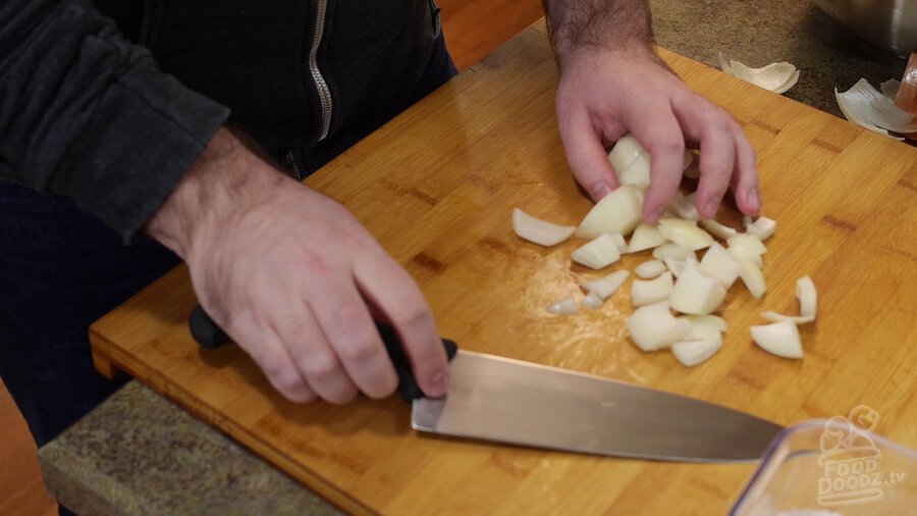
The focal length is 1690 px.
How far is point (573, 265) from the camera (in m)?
0.996
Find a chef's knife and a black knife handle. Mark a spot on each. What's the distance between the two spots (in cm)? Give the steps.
Chef's knife: pixel (561, 409), depth: about 89.8 cm
Black knife handle: pixel (386, 331), depth: about 88.5 cm
Gap in the image plane: about 10.2 cm
Depth gap = 89.8 - 88.5 = 1.3 cm
Straight-line distance = sqrt(gap in the image plane^2 + depth gap^2) = sqrt(10.2^2 + 1.3^2) = 10.3 cm
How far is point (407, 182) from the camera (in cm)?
104.9
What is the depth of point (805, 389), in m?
0.923
